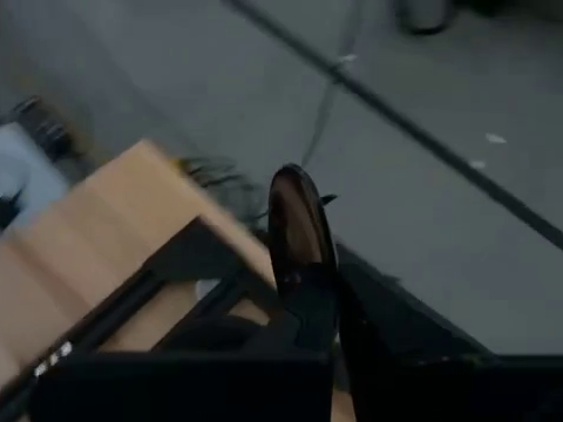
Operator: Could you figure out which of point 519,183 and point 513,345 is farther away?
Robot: Point 519,183.
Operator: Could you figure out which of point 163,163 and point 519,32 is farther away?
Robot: Point 519,32.
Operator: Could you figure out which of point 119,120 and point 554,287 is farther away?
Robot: Point 119,120.
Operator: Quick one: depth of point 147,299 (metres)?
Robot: Approx. 0.30 meters.
